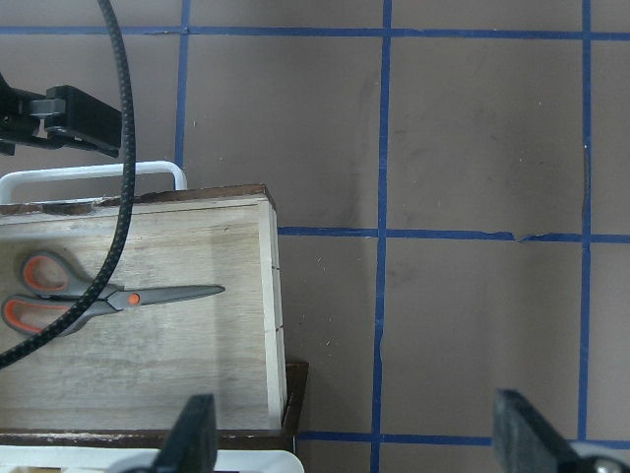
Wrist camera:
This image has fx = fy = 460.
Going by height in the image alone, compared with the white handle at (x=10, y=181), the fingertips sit lower.
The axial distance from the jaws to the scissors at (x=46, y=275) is 265 millimeters.
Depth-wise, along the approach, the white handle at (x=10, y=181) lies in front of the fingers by 246 millimeters.
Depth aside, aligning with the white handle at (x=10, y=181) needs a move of 284 millimeters left and 82 millimeters up.
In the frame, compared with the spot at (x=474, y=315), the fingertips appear lower.
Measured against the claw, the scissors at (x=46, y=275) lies left.
